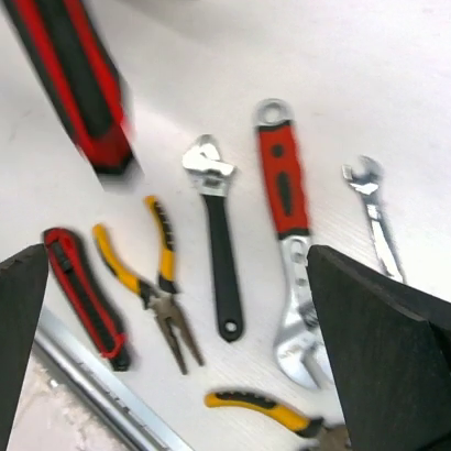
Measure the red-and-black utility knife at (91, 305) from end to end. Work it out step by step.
Real size ≈ 15.3 cm
Edge pixels: (53, 228), (124, 370)
Size in the image = sqrt((124 - 53)^2 + (370 - 228)^2) = 159 px
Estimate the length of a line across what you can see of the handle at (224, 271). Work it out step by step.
Real size ≈ 12.9 cm
Edge pixels: (216, 195), (232, 341)
Size in the image = sqrt((232 - 216)^2 + (341 - 195)^2) = 147 px
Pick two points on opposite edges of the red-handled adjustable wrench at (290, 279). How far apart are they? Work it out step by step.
Real size ≈ 25.1 cm
Edge pixels: (265, 101), (306, 386)
Size in the image = sqrt((306 - 265)^2 + (386 - 101)^2) = 288 px
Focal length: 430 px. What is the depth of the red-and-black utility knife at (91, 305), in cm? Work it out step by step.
Depth = focal length * real size / size in the image = 430 * 15.3 / 159 = 41.4 cm
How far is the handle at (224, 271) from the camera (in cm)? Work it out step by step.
Depth = focal length * real size / size in the image = 430 * 12.9 / 147 = 37.7 cm
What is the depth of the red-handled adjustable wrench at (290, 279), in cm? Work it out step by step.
Depth = focal length * real size / size in the image = 430 * 25.1 / 288 = 37.5 cm
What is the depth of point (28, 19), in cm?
17.0
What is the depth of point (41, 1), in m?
0.170
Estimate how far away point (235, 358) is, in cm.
37.1
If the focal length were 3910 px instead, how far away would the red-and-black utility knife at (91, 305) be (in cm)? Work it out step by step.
Depth = focal length * real size / size in the image = 3910 * 15.3 / 159 = 376.2 cm
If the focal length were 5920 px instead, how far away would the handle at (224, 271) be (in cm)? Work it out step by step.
Depth = focal length * real size / size in the image = 5920 * 12.9 / 147 = 519.5 cm
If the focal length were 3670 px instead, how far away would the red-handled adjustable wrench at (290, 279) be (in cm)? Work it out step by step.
Depth = focal length * real size / size in the image = 3670 * 25.1 / 288 = 319.9 cm
